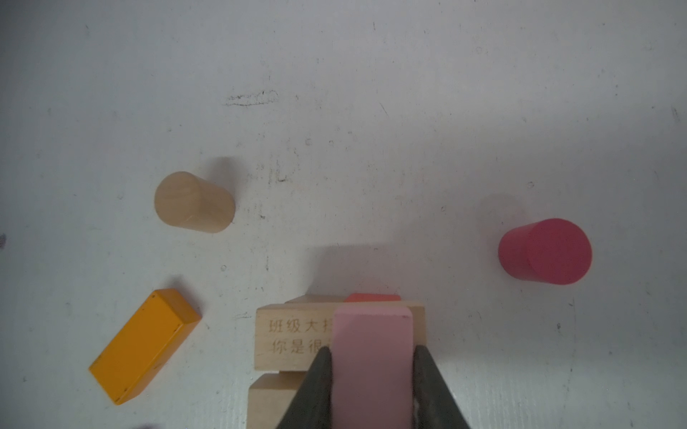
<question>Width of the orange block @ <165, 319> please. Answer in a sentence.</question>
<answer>I'd say 1.2 inches.</answer>
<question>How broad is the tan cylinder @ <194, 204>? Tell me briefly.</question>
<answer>Around 1.1 inches, I'd say.</answer>
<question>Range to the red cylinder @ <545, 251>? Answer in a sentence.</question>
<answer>Its depth is about 4.4 inches.</answer>
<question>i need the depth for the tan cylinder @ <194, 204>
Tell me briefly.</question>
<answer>About 5.1 inches.</answer>
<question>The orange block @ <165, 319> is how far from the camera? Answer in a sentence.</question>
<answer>It's 5.4 inches away.</answer>
